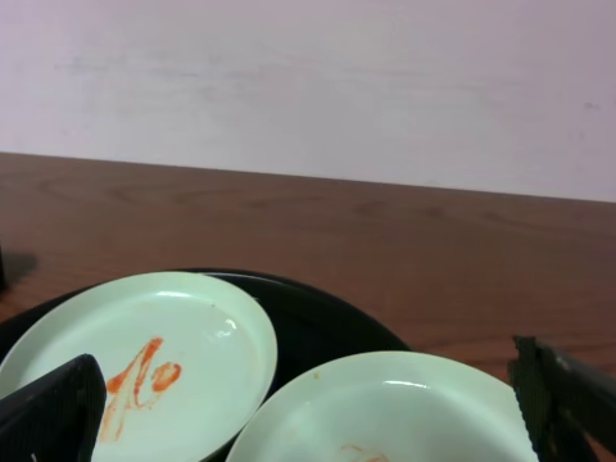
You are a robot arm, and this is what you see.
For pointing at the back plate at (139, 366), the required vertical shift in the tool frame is down.
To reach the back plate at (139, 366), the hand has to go left.
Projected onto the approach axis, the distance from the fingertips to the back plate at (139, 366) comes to 16.0 centimeters.
